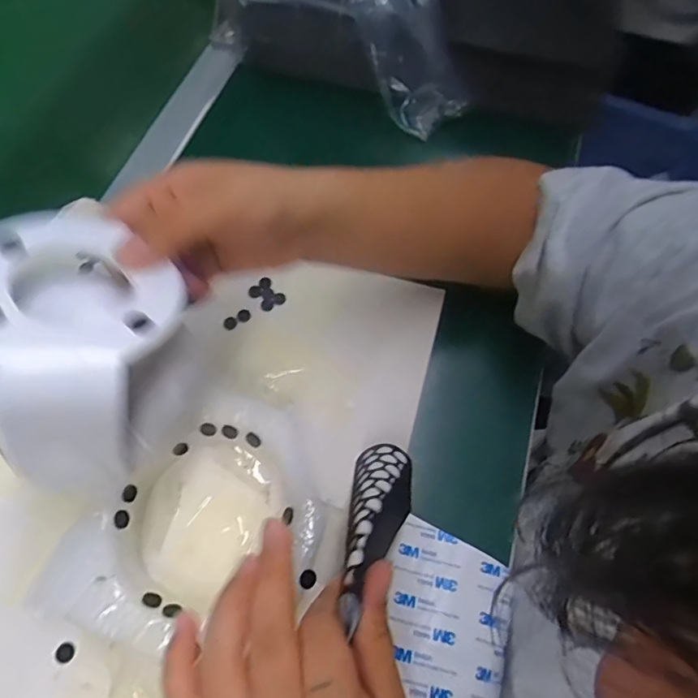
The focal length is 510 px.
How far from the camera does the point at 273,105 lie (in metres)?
0.528

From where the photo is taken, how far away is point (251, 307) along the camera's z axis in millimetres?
396

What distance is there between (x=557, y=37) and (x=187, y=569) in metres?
0.544

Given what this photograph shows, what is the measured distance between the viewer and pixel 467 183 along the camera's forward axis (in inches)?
12.67

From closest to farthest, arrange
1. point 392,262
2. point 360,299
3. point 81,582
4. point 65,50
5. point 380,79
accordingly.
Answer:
point 81,582 → point 392,262 → point 360,299 → point 380,79 → point 65,50

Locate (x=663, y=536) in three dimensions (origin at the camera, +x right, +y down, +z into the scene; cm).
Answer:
(14.3, 8.6, 23.2)

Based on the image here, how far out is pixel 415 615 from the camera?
0.293 meters

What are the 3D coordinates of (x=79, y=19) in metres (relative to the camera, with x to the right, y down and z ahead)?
(-0.586, -0.717, 1.111)

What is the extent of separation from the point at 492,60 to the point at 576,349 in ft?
1.007

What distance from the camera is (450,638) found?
0.287m

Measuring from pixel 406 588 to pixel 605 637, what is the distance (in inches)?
4.15

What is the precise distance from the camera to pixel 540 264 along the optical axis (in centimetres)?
31.8

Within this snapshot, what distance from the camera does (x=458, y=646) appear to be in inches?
11.26

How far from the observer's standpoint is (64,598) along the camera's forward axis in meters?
0.271

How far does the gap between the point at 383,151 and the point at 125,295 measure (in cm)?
34.3

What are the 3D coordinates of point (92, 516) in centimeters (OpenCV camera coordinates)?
(-14.4, 9.4, 28.6)

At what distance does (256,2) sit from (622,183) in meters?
0.380

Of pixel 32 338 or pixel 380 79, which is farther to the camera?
pixel 380 79

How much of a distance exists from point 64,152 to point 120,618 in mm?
914

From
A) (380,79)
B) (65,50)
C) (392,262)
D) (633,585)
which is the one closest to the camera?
(633,585)

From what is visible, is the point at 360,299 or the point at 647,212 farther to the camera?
the point at 360,299

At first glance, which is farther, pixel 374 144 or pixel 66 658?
pixel 374 144

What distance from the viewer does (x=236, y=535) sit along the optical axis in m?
0.321
